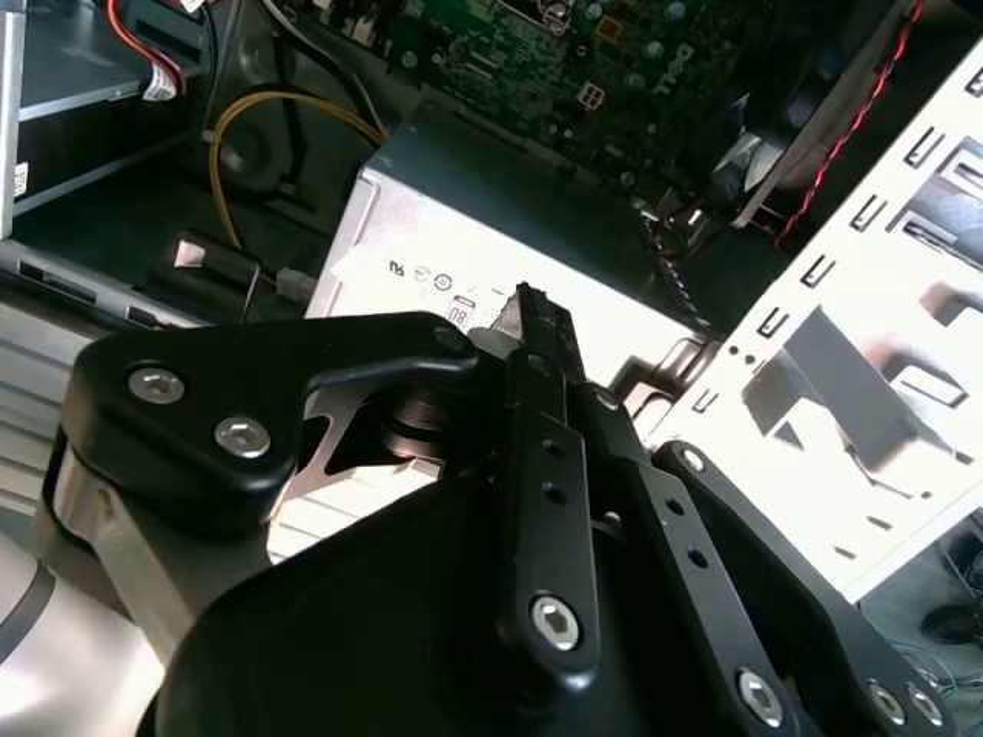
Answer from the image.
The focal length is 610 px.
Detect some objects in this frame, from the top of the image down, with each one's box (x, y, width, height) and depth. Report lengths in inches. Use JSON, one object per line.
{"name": "green circuit board", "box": [321, 0, 449, 195], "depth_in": 12.2}
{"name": "yellow cable", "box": [209, 91, 177, 158], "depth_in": 11.3}

